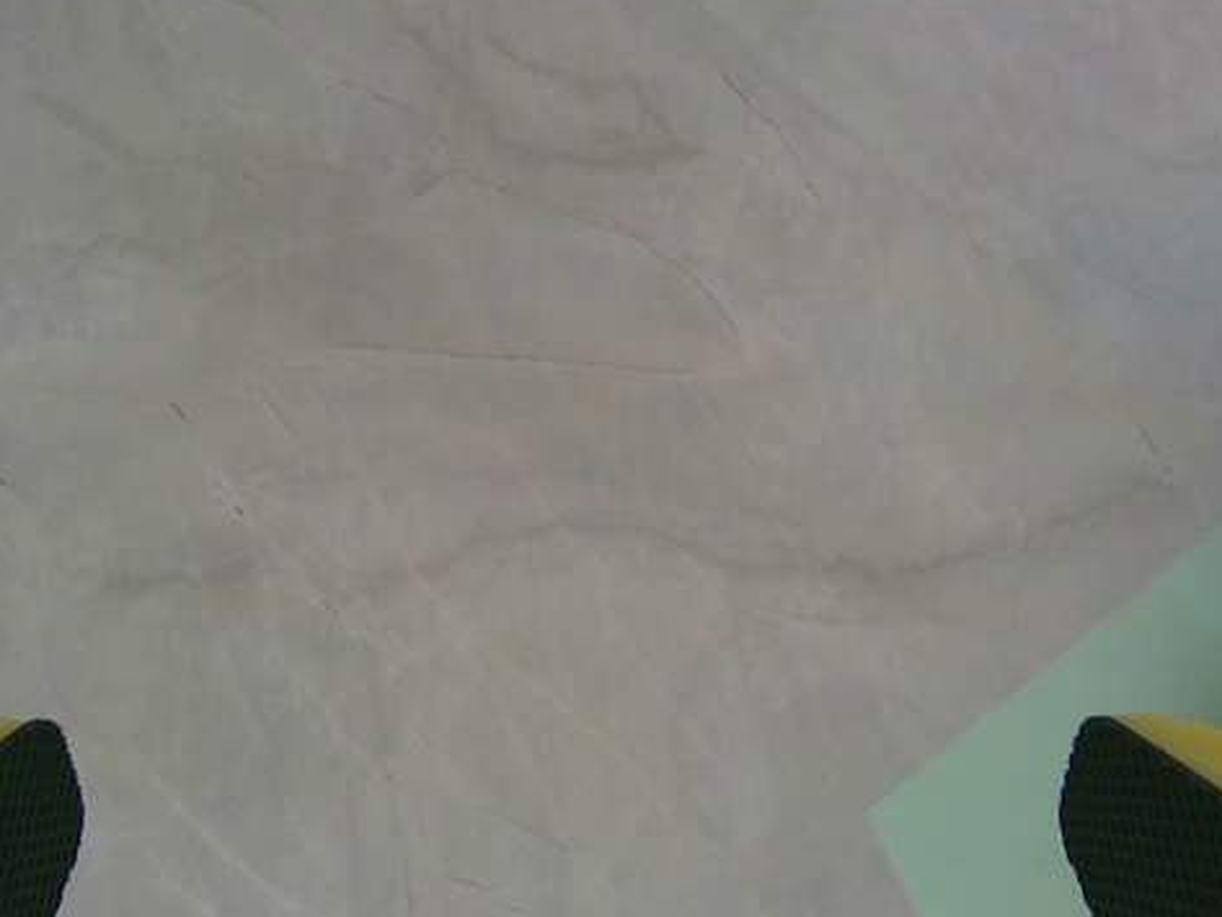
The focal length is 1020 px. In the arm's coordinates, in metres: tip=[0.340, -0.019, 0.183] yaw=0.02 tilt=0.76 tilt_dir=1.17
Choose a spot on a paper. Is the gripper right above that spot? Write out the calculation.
Paper: at (1212, 641)
Where the gripper would land: (313, 680)
Gap right in the image ≈ 0.297 m
Gap up in the image ≈ 0.003 m
Image right, in the arm's axes = (cos(yaw), sin(yaw)) = (cos(0.02), sin(0.02)) = (1.000, 0.020)
Image up, in the arm's axes = (-sin(yaw), cos(yaw)) = (-0.020, 1.000)
Move = gap right × image right + gap up × image up = 0.297 × (1.000, 0.020) + 0.003 × (-0.020, 1.000) = (0.297, 0.009) m
New position = tip + move = (0.340, -0.019) + (0.297, 0.009) = (0.637, -0.010) m
Length of the move = √(0.297² + 0.009²) = 0.297 m
Lined up (within 0.02 m)? 0.297 ≥ 0.02, so no
